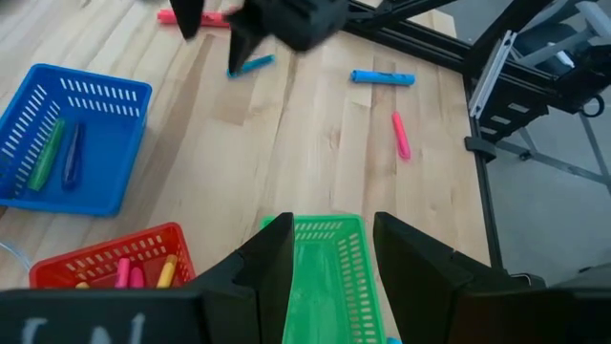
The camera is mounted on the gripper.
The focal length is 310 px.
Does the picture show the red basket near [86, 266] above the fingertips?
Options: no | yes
no

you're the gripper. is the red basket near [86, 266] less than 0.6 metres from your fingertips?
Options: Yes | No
Yes

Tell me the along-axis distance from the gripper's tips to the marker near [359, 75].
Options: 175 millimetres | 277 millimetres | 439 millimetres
439 millimetres

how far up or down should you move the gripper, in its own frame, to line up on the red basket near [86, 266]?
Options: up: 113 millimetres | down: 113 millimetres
down: 113 millimetres

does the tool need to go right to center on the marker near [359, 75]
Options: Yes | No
Yes

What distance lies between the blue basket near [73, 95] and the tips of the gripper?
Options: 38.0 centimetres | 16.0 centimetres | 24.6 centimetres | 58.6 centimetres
38.0 centimetres

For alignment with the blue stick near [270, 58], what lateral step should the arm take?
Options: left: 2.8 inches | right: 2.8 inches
left: 2.8 inches

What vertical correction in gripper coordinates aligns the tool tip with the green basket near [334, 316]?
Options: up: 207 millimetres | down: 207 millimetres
down: 207 millimetres

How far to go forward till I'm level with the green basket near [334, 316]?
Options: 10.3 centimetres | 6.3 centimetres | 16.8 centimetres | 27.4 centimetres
16.8 centimetres

